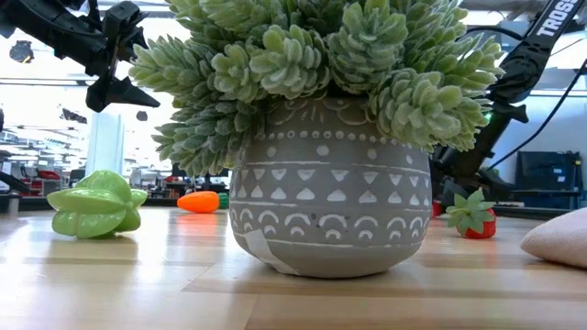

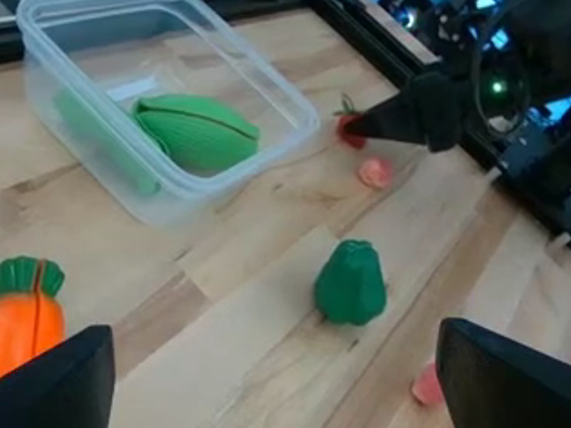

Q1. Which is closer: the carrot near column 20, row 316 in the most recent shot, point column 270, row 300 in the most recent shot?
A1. the carrot near column 20, row 316 in the most recent shot

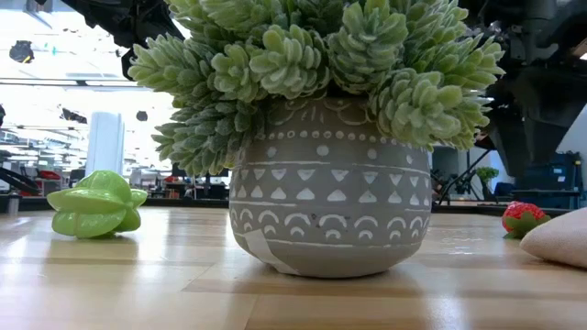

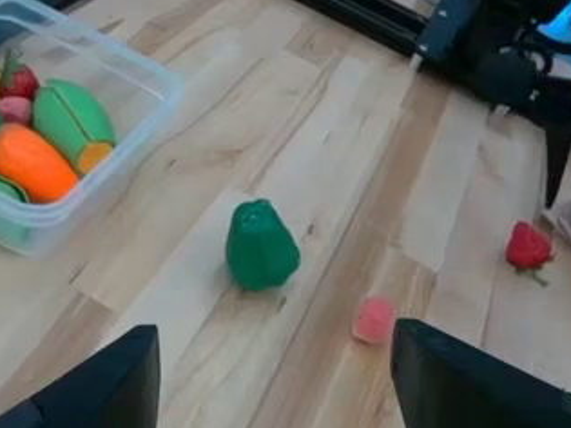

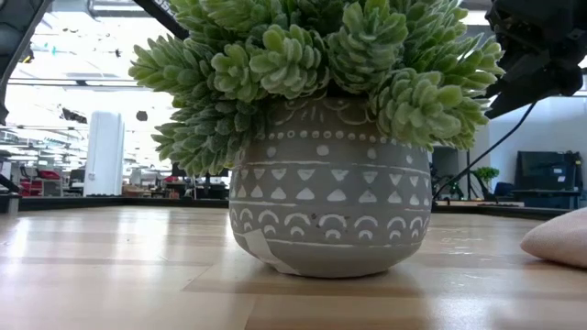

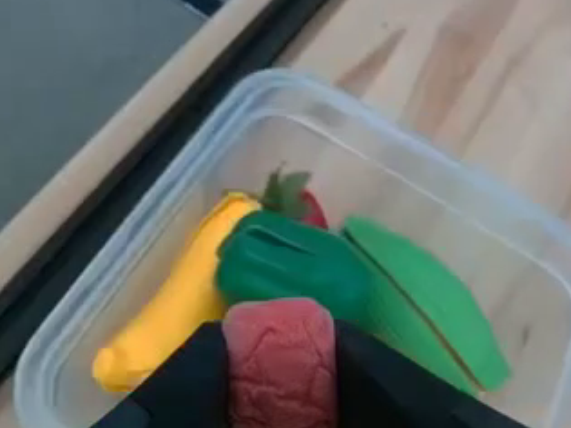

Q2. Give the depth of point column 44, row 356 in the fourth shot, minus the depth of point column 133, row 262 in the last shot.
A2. 11.3 cm

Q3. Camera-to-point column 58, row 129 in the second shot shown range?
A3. 36.8 cm

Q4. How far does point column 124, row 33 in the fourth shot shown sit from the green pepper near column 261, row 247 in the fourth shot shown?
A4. 29.3 cm

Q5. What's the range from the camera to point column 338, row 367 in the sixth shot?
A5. 9.4 cm

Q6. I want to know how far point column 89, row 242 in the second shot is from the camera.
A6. 34.2 cm

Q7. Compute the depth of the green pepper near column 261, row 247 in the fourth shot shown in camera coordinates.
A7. 36.8 cm

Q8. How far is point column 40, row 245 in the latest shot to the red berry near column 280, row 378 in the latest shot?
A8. 18.6 cm

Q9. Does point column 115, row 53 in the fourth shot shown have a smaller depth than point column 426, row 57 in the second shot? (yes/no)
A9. yes

